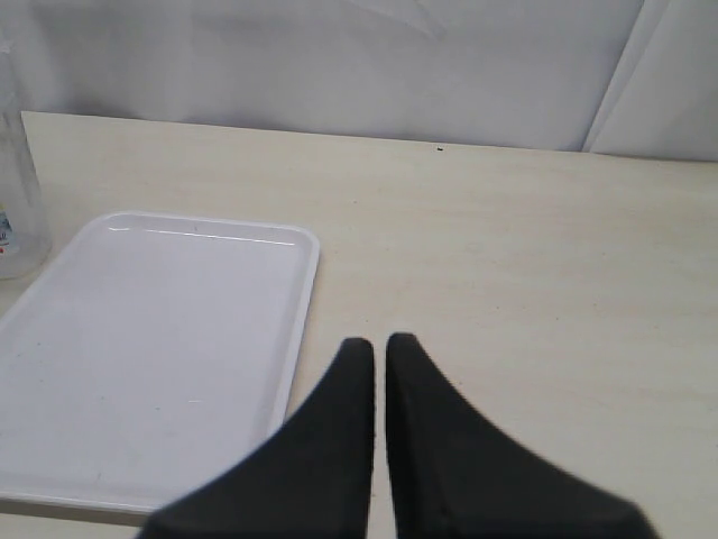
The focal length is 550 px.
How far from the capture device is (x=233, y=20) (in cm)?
61.8

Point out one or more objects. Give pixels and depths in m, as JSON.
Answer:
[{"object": "tray", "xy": [157, 337], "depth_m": 0.372}]

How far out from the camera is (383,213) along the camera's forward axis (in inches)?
20.97

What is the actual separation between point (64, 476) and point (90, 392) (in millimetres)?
57

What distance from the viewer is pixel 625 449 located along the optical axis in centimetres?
33.1

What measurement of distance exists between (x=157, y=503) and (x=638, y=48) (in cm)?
63.8

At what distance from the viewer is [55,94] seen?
0.672 metres

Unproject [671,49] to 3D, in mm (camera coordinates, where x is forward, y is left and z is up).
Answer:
(616, -346, 218)

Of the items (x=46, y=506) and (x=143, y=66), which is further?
(x=143, y=66)

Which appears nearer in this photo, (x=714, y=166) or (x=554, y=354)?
(x=554, y=354)

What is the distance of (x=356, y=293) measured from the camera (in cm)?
42.8

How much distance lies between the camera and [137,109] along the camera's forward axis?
2.207ft

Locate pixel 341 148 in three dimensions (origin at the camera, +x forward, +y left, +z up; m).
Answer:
(0.649, 0.019, 0.116)

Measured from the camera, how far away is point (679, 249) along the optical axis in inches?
20.39

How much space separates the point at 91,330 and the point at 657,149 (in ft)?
2.111

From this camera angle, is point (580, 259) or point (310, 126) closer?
point (580, 259)

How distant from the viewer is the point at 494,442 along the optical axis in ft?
0.241

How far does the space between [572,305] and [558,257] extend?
0.214 feet
